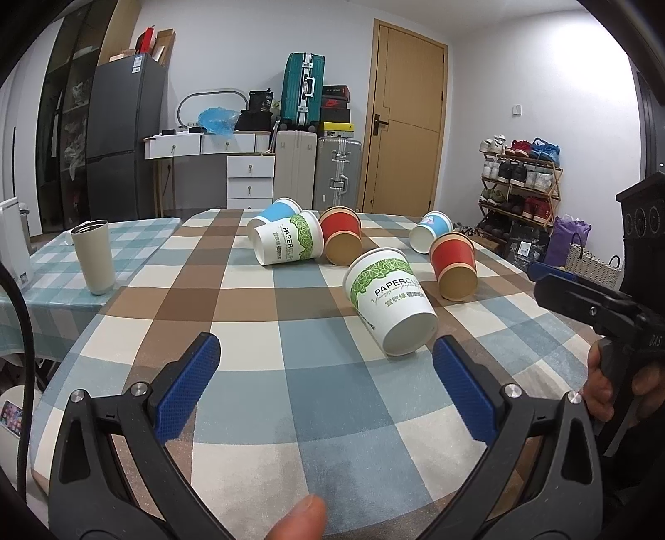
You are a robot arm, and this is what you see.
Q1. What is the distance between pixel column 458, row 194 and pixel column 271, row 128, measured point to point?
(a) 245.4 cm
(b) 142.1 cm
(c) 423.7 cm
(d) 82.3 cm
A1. a

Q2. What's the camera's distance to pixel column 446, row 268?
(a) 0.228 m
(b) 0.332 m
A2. b

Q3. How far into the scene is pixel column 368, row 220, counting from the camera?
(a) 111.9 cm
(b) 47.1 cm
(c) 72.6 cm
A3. c

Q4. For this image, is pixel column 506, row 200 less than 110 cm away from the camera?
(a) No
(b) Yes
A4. a

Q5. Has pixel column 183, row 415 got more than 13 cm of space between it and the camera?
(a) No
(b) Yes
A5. a

